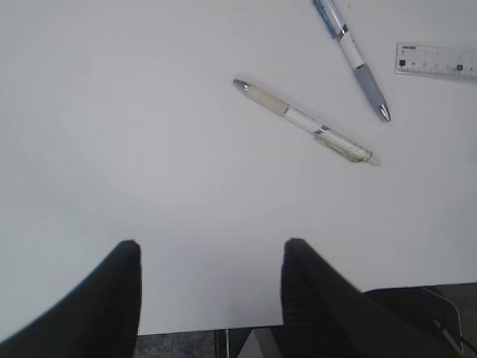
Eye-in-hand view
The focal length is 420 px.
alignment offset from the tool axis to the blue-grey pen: Right by 10.4 centimeters / up by 6.8 centimeters
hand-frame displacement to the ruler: Right by 19.1 centimeters / up by 1.9 centimeters / forward by 29.4 centimeters
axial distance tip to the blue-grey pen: 30.7 centimeters
